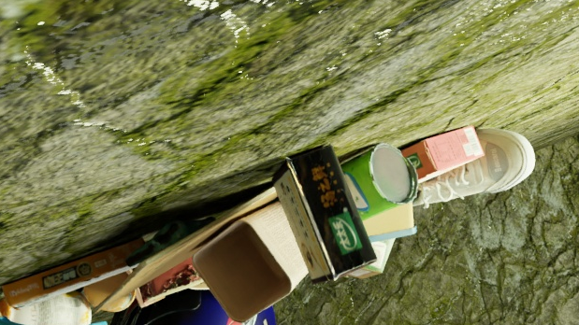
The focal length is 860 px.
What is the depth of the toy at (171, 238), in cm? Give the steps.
Opposite edges: (125, 264), (211, 216)
True size ≈ 10.1 cm
Size in pixels = √((211 − 125)² + (264 − 216)²) = 98 px
Depth = focal length × true size ÷ size in pixels = 860 × 10.1 ÷ 98 = 88.6 cm
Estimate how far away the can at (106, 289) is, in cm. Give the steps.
Opposite edges: (81, 292), (128, 277)
True size ≈ 6.4 cm
Size in pixels = √((128 − 81)² + (292 − 277)²) = 49 px
Depth = focal length × true size ÷ size in pixels = 860 × 6.4 ÷ 49 = 112.3 cm
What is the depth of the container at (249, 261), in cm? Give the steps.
Opposite edges: (210, 291), (294, 235)
True size ≈ 10.8 cm
Size in pixels = √((294 − 210)² + (291 − 235)²) = 101 px
Depth = focal length × true size ÷ size in pixels = 860 × 10.8 ÷ 101 = 92.0 cm
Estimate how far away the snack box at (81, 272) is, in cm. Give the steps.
Opposite edges: (2, 292), (143, 243)
True size ≈ 16.2 cm
Size in pixels = √((143 − 2)² + (292 − 243)²) = 149 px
Depth = focal length × true size ÷ size in pixels = 860 × 16.2 ÷ 149 = 93.5 cm
